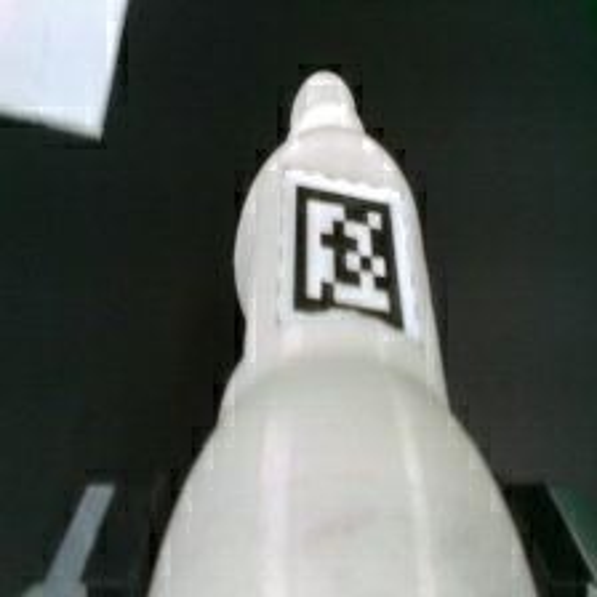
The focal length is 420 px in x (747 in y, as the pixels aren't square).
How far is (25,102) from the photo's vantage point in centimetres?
16.2

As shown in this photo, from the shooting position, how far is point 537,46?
0.774 feet

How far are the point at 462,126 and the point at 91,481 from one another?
7.02 inches

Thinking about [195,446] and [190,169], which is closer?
[195,446]

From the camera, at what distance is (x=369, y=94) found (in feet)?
0.656

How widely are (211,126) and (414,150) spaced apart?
9.1 cm

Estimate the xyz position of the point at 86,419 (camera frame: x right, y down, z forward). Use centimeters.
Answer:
(-6.7, 2.2, 13.2)

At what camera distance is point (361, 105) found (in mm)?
197

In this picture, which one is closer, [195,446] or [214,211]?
[195,446]

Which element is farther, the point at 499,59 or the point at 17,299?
the point at 499,59

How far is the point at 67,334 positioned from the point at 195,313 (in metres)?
0.041

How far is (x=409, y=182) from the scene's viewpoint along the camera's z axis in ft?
0.613

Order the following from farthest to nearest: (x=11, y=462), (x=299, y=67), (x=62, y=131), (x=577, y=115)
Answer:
1. (x=577, y=115)
2. (x=299, y=67)
3. (x=62, y=131)
4. (x=11, y=462)

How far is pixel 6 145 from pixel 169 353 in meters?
0.078

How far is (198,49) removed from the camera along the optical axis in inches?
7.42

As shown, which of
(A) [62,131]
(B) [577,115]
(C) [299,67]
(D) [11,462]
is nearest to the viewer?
(D) [11,462]

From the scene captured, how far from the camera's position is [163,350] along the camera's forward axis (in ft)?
0.469

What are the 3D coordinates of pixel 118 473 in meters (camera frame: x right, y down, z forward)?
(-0.056, 0.031, 0.129)

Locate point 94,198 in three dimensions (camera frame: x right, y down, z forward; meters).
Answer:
(-0.077, -0.020, 0.156)

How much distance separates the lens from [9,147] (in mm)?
155

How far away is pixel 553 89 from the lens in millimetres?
227

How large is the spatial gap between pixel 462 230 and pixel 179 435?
12.7 cm

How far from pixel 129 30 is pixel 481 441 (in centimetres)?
17.3
